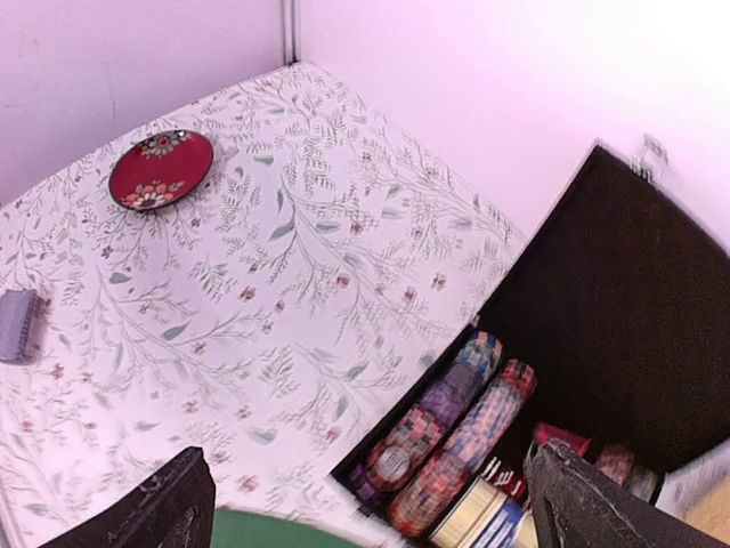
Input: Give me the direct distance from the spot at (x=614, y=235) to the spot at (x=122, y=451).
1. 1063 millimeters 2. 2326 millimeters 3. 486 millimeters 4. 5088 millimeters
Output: 3.
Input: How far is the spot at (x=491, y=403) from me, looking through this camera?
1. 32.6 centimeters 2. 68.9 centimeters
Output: 1.
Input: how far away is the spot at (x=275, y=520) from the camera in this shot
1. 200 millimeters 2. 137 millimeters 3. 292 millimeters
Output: 3.
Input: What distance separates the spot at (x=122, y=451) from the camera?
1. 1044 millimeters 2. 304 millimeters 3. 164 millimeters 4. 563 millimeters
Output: 2.
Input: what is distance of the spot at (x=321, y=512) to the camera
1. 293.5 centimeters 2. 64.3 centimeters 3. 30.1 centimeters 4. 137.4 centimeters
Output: 3.
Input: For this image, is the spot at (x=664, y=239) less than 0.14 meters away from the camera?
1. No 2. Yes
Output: 1.
